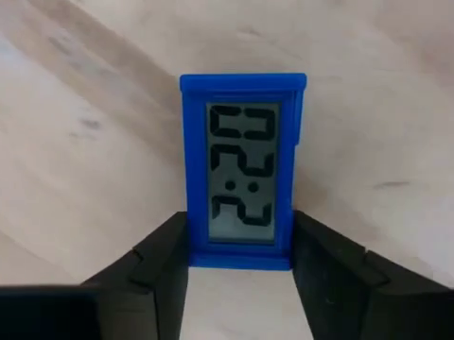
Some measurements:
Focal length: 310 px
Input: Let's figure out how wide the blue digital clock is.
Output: 3.1 cm.
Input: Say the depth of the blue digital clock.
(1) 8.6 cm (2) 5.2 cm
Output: (1) 8.6 cm
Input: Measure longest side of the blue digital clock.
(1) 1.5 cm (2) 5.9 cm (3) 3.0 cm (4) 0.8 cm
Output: (2) 5.9 cm
